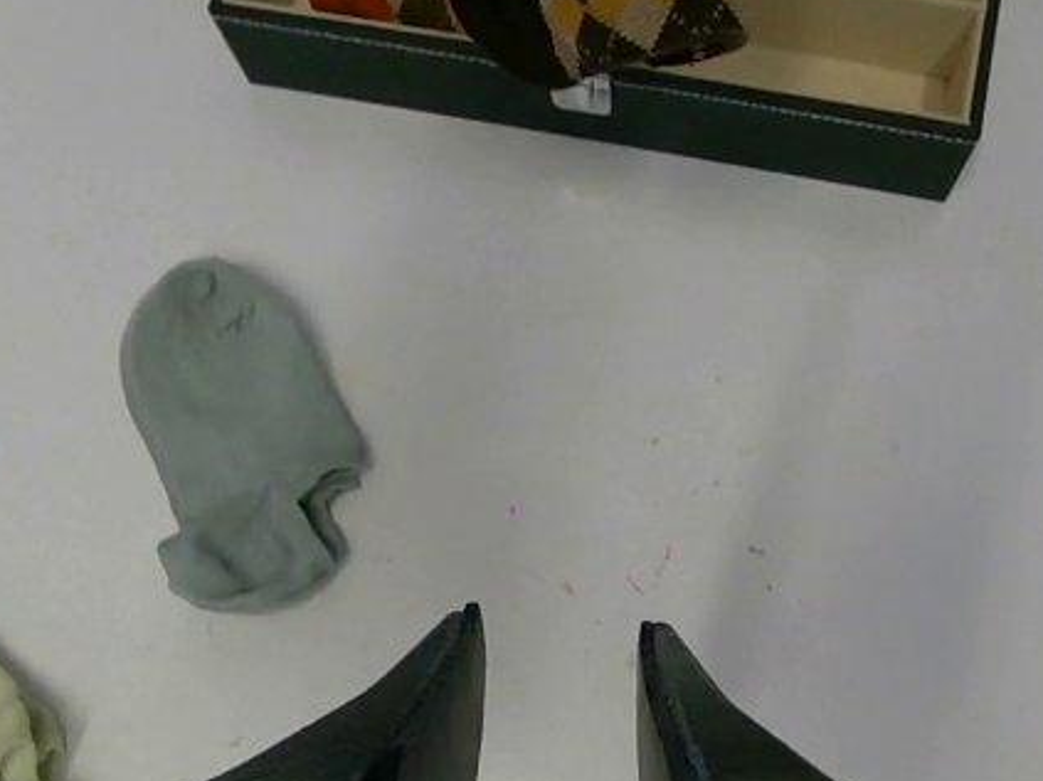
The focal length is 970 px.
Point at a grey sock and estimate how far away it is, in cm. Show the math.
Position in the image: (235, 402)
Endpoints: (150, 453), (345, 412)
Span in the image = √((345 − 150)² + (453 − 412)²) = 199 px
Physical span ≈ 8.6 cm
Depth = focal length × physical span / span in the image = 970 × 8.6 / 199 = 41.9 cm
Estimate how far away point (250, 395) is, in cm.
41.6
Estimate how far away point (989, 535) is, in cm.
39.8
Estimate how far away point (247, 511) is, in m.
0.396
